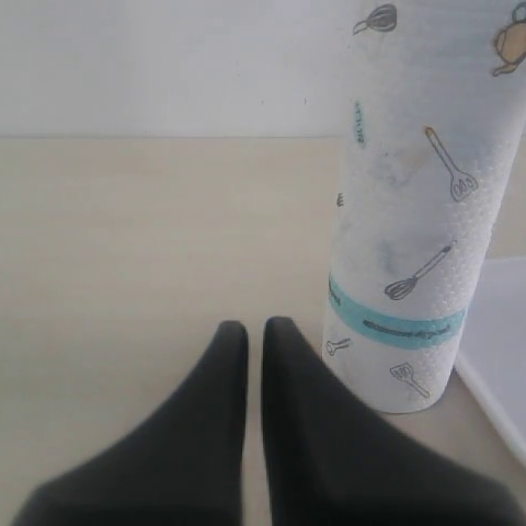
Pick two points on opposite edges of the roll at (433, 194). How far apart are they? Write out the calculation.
Physical size ≈ 7.6 cm
Opposite edges: (344, 168), (497, 214)
Apparent size = √((497 - 344)² + (214 - 168)²) = 160 px
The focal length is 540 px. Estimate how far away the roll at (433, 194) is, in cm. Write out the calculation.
Depth = focal length × physical size / apparent size = 540 × 7.6 / 160 = 25.6 cm
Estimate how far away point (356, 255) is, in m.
0.279
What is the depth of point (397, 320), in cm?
28.8
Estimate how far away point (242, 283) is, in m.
0.429
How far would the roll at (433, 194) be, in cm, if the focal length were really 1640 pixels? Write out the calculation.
Depth = focal length × physical size / apparent size = 1640 × 7.6 / 160 = 77.9 cm
